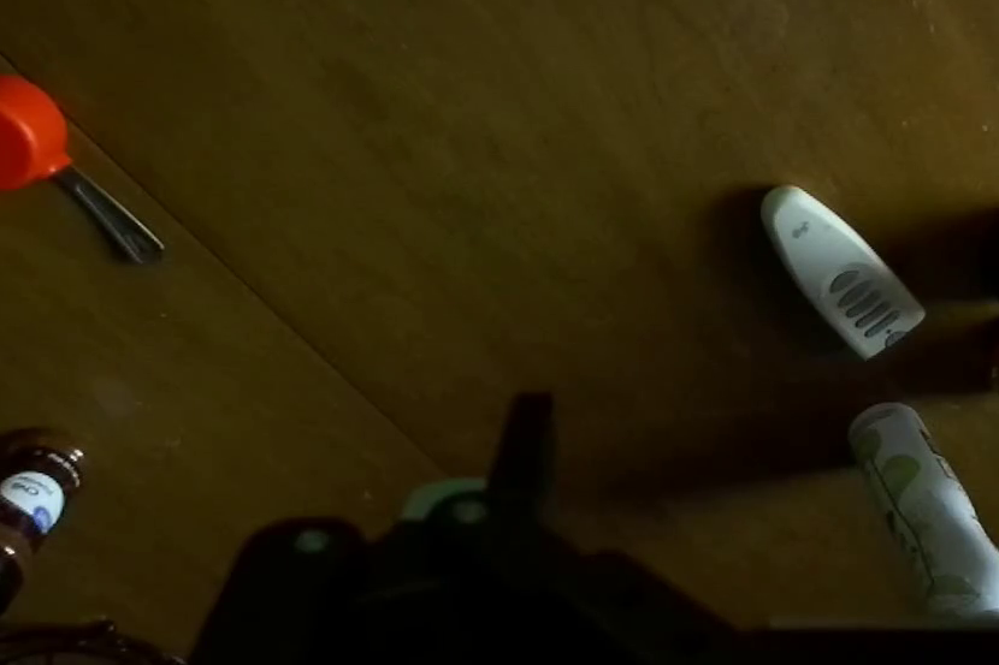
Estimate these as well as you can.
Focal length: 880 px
Which vertical edge of the frame is the closest one to the white remote control, right or left? Format: JSON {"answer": "right"}
If the image centre were the origin and the x-axis pointed right, would the white remote control's x value be negative or positive? Format: JSON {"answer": "positive"}
